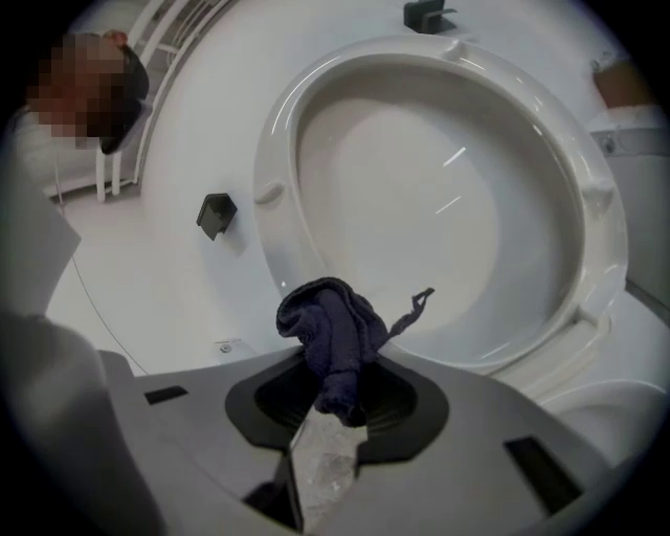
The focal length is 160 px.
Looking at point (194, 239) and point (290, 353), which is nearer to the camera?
point (290, 353)

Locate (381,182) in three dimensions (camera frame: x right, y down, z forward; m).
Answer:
(0.044, -0.088, 0.146)

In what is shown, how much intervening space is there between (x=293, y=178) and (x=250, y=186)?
1.784 feet

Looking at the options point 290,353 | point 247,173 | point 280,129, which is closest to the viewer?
point 290,353

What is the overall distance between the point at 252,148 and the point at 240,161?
0.272 feet

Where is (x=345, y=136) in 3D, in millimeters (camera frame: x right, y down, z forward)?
(9, -151, 149)

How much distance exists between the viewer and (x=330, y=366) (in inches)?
3.02

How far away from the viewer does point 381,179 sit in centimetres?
14.6

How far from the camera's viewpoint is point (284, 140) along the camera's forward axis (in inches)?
5.45

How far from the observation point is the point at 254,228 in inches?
23.65

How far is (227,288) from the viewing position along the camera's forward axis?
0.81 meters

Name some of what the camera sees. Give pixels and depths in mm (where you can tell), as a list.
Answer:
- seat ring [281, 220]
- cloth [335, 334]: 89 mm

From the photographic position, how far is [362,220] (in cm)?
15.5

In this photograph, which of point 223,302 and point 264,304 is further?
point 223,302

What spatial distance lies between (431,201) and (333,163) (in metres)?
0.11

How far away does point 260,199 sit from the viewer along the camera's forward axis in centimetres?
16.3

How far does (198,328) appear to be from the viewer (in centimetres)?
106.0

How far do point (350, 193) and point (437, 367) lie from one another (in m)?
0.16
